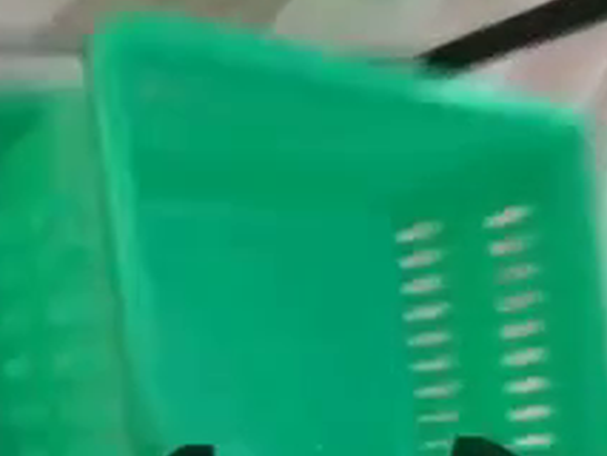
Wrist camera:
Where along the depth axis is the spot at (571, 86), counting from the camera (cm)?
43.6 cm
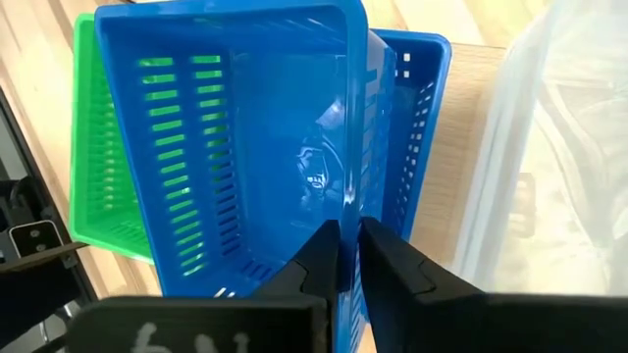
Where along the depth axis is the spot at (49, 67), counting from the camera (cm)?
38.1 cm
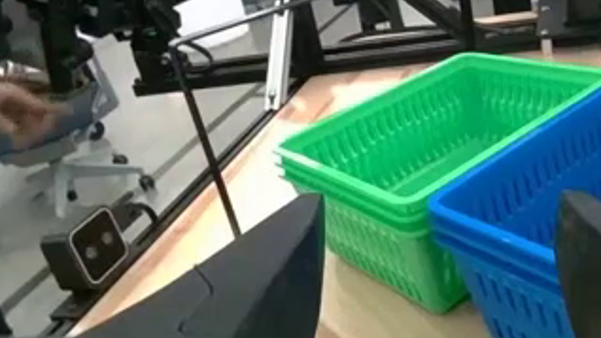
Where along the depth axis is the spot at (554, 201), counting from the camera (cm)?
28.2 cm
